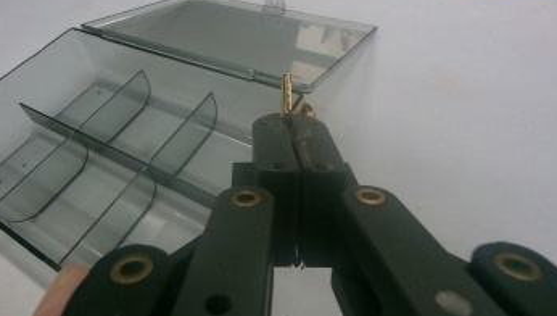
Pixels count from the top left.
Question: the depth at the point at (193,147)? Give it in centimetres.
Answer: 20.9

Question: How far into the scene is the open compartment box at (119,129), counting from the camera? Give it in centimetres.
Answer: 22.7

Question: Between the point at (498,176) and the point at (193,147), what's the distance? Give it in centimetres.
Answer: 16.7

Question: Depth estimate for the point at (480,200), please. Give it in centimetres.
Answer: 18.0

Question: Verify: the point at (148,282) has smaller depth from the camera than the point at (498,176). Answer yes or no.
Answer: yes

